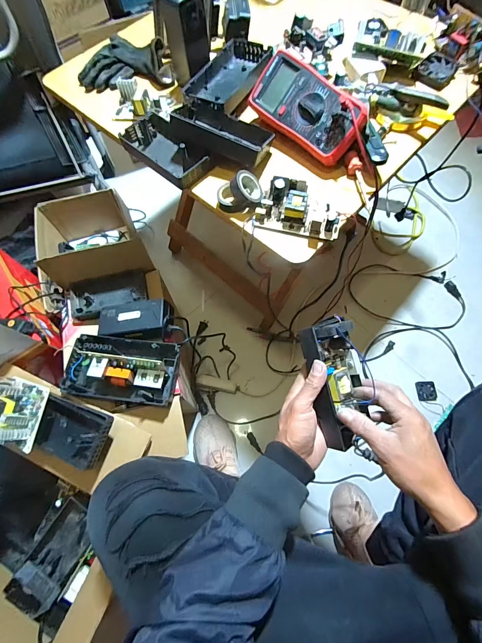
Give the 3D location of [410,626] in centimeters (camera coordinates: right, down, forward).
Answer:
(18.5, 33.1, 32.9)

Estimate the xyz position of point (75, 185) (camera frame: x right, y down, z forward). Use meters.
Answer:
(-0.595, -0.489, 1.090)

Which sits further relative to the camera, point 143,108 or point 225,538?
point 143,108

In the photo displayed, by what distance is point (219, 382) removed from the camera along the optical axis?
86.3 centimetres

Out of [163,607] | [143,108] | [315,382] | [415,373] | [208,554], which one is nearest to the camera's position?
[163,607]

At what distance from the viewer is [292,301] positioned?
1.01 meters

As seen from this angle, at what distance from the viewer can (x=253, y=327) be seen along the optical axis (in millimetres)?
972

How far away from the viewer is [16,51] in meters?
0.70

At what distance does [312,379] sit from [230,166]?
0.36 metres

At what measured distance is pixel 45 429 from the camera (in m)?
0.57

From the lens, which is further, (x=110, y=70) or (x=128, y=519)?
(x=110, y=70)

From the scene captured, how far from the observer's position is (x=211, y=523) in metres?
0.34

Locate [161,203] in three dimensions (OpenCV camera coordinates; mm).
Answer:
(-295, -441, 1129)

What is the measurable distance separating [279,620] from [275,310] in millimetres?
668

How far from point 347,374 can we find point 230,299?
0.64 metres

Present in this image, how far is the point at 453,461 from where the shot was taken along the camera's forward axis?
0.45 m

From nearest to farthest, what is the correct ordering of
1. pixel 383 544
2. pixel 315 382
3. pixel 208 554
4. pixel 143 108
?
pixel 208 554 → pixel 315 382 → pixel 143 108 → pixel 383 544

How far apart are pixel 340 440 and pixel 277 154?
447 mm

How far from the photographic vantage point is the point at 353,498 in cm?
74.7

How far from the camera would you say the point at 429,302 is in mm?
982

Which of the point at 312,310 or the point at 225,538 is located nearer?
the point at 225,538

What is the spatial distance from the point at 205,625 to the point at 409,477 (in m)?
0.25

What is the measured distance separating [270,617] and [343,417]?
0.23m
